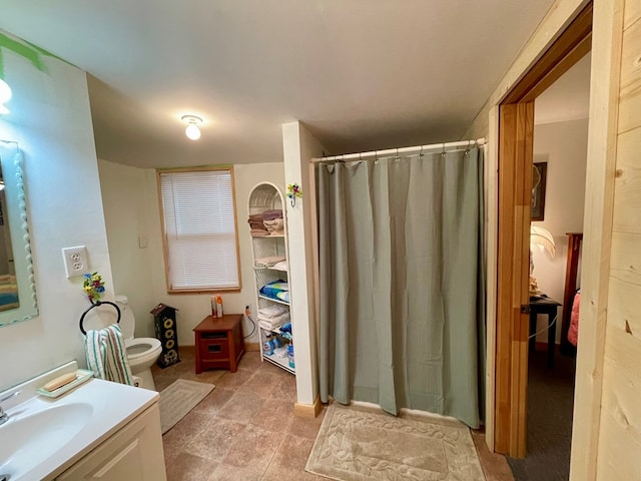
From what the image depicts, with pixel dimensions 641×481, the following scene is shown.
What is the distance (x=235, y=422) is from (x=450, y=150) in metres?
2.43

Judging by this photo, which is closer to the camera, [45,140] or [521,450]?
[45,140]

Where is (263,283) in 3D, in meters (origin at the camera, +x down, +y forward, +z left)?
(0.45, 2.56, 0.60)

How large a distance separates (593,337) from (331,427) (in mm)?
1629

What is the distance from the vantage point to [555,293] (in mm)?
2402

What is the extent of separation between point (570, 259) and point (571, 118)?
49.4 inches

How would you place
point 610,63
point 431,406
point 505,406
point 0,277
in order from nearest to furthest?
point 610,63, point 0,277, point 505,406, point 431,406

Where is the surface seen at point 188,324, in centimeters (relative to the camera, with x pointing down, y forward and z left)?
(100, 288, 157)

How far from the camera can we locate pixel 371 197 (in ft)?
5.65

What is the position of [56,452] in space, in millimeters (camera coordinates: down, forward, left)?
(607, 690, 756)

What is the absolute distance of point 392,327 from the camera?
1.71m

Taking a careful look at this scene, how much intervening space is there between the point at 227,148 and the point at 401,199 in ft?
5.32

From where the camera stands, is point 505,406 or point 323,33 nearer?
point 323,33

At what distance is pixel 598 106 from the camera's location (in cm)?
61

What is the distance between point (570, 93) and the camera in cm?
156

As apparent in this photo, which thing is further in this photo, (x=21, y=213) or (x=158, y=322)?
(x=158, y=322)

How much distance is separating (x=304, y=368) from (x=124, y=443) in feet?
3.77

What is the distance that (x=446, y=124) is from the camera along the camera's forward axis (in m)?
1.86

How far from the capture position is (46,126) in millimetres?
978

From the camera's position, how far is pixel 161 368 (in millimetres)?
2527

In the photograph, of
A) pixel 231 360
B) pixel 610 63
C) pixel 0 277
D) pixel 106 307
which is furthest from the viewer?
pixel 231 360

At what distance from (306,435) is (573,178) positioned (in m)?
3.21

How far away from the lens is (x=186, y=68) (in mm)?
1062
